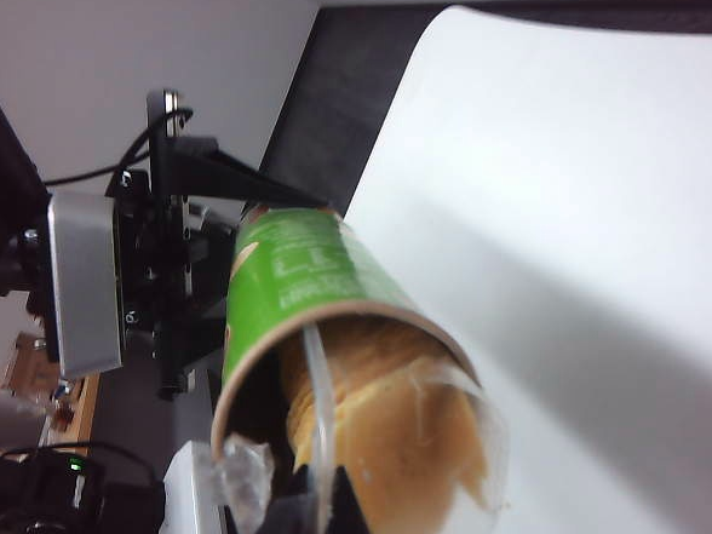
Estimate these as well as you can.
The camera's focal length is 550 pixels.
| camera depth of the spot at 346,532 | 8.0 cm |
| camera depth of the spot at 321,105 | 309.0 cm |
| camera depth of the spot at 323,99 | 307.3 cm |
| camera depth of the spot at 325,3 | 326.2 cm |
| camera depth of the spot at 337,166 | 264.5 cm |
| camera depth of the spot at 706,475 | 21.9 cm |
